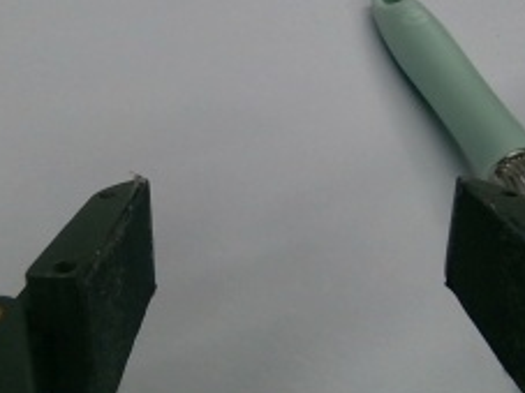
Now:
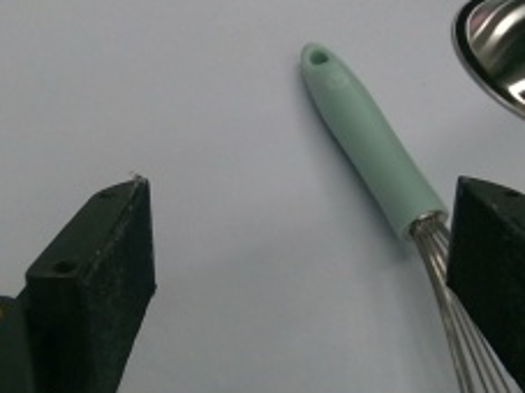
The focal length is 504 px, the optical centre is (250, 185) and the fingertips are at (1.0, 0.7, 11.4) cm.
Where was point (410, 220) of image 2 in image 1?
[497, 158]
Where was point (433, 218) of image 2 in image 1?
[524, 156]
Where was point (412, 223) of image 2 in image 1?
[500, 161]
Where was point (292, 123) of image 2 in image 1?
[360, 64]
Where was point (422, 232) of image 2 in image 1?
[512, 170]
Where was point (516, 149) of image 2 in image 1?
out of view
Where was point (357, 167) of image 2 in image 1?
[433, 106]
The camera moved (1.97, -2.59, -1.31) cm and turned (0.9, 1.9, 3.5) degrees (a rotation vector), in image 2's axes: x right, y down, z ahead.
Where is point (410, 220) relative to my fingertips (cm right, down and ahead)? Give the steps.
In image 1: (497, 158)
Lens distortion: small
With the camera's turn undone = (497, 158) rotated by (-0.9, -1.9, -3.5) degrees = (475, 152)
Shift in y = 152 − 220 = -68 px
Pixels from centre = 152 − 185 = -33 px
Depth = (focal length × move down − pixels from centre × move ahead) ÷ shift = (504 × (-2.59) − (-33) × (-1.31)) ÷ (-68) = (-1305.36 − 43.23) ÷ (-68) = -1348.59 ÷ (-68) = 19.8 cm
Right of the camera = (x − centre x) × depth ÷ focal length = (410 − 250) × 19.8 ÷ 504 = 6.3 cm
Down from the camera = (y − centre y) × depth ÷ focal length = (220 − 185) × 19.8 ÷ 504 = 1.4 cm
From the fingertips = (right, down, depth) − fingertips = (6.3, 1.4, 19.8) − (1.0, 0.7, 11.4) = (5.3, 0.7, 8.4) cm
Between the fingers? no
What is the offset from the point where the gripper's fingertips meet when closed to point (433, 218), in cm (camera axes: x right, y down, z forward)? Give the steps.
In image 1: (524, 156)
Lens distortion: small
With the camera's turn undone = (524, 156) rotated by (-0.9, -1.9, -3.5) degrees = (500, 148)
Shift in y = 148 − 218 = -70 px
Pixels from centre = 148 − 185 = -37 px
Depth = (focal length × move down − pixels from centre × move ahead) ÷ shift = (504 × (-2.59) − (-37) × (-1.31)) ÷ (-70) = (-1305.36 − 48.47) ÷ (-70) = -1353.83 ÷ (-70) = 19.3 cm
Right of the camera = (x − centre x) × depth ÷ focal length = (433 − 250) × 19.3 ÷ 504 = 7.0 cm
Down from the camera = (y − centre y) × depth ÷ focal length = (218 − 185) × 19.3 ÷ 504 = 1.3 cm
From the fingertips = (right, down, depth) − fingertips = (7.0, 1.3, 19.3) − (1.0, 0.7, 11.4) = (6.0, 0.6, 7.9) cm
Between the fingers? no
